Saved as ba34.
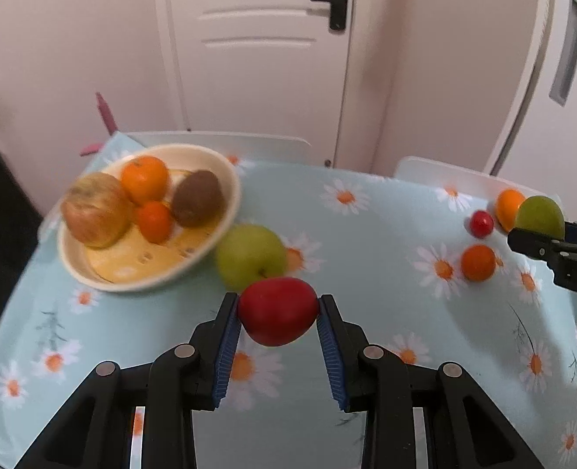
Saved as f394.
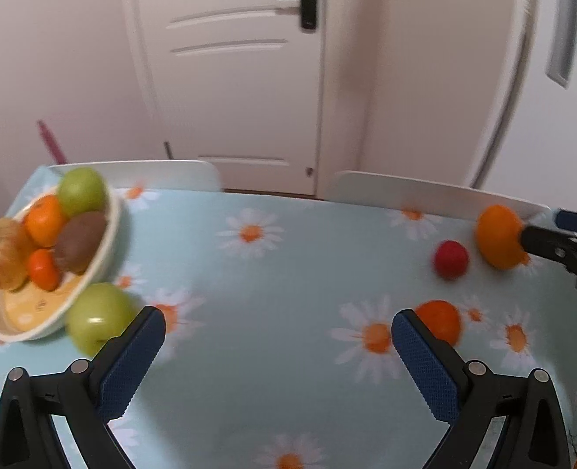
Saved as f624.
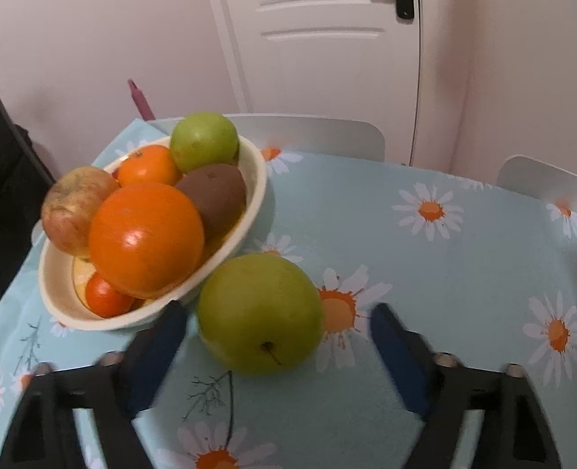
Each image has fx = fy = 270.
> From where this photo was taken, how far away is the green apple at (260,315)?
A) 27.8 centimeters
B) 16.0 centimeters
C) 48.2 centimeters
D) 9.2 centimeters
D
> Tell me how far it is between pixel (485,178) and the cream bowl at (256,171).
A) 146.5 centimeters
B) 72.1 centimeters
B
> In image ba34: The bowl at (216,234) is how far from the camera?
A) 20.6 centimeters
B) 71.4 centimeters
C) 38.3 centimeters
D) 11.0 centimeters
A
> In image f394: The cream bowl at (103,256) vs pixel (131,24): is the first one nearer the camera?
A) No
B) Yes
B
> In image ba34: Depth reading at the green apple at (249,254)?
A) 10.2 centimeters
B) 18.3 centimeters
B
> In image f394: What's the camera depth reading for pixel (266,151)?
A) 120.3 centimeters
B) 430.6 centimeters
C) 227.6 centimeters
A
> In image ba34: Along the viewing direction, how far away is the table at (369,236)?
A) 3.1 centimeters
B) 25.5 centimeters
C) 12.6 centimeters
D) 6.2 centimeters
B
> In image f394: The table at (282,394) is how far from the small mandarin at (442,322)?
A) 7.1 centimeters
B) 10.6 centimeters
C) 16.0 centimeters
B
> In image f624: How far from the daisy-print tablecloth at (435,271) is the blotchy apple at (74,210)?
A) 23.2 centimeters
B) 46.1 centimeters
A
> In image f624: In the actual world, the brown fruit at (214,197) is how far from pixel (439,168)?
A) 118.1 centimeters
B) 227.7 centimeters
A
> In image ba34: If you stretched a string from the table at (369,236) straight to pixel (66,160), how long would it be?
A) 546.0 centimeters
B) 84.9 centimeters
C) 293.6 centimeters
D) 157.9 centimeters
B
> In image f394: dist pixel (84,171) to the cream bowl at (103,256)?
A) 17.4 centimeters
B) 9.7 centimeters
B
